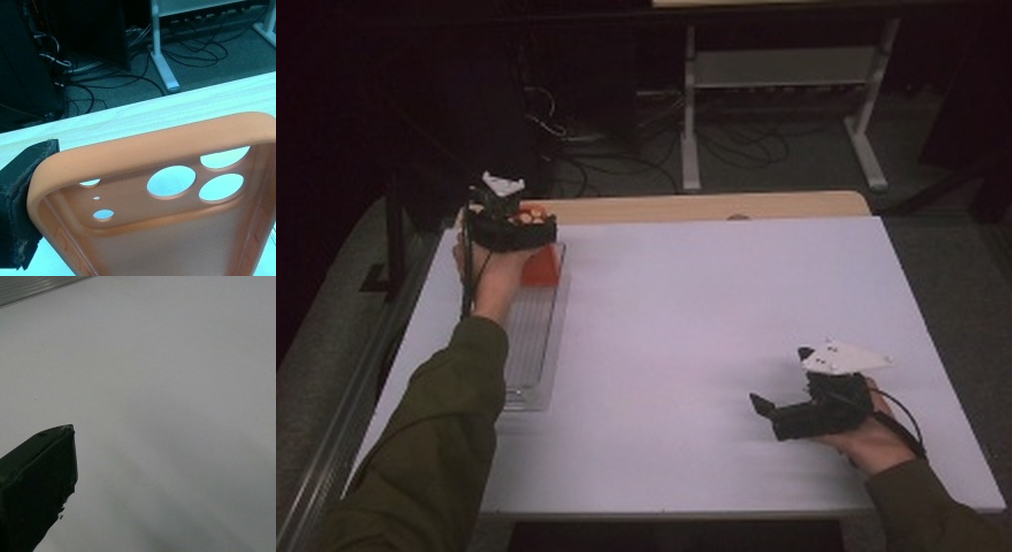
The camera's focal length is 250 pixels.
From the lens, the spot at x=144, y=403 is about 19.1 centimetres away.
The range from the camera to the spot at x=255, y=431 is 16.2 centimetres.
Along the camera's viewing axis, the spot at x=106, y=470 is 15.7 centimetres out.
